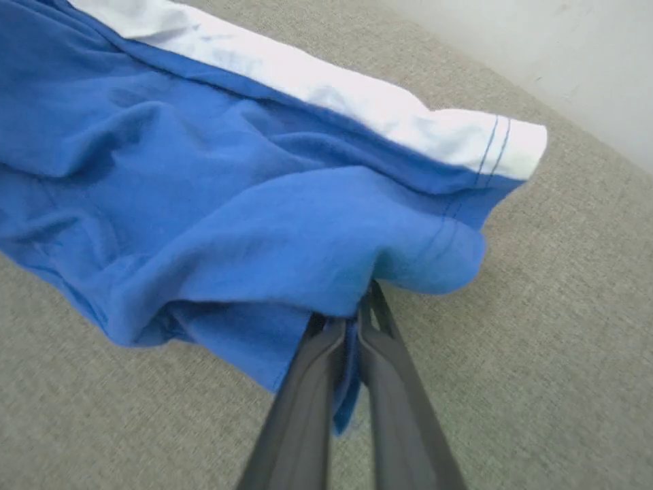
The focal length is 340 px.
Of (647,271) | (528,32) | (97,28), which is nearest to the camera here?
(647,271)

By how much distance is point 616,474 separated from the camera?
0.130m

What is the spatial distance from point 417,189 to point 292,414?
11.6 centimetres

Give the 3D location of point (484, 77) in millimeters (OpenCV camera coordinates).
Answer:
(115, -122, 233)

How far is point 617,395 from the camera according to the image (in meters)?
0.142

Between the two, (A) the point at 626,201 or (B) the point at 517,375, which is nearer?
(B) the point at 517,375

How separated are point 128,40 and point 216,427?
8.40 inches

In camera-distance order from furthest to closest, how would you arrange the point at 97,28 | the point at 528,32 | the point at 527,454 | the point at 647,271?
1. the point at 528,32
2. the point at 97,28
3. the point at 647,271
4. the point at 527,454

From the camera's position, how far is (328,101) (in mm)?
165

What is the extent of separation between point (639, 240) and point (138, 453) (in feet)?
0.910

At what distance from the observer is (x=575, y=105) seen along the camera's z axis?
29.3cm

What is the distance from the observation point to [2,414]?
0.496ft

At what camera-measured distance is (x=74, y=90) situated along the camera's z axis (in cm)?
17.8

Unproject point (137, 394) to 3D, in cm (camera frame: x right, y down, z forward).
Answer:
(-8.2, 6.5, 15.0)

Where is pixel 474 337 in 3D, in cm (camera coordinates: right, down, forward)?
(7.0, 4.4, 15.4)

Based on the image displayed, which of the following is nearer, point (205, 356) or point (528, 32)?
point (205, 356)

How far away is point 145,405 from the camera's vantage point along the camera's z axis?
0.149 m

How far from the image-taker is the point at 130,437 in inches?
5.72

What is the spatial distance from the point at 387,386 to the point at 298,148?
0.415 ft

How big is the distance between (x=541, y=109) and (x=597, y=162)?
0.172 ft

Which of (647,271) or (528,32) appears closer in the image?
(647,271)

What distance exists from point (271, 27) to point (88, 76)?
0.123 meters

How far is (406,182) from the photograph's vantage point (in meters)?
0.153
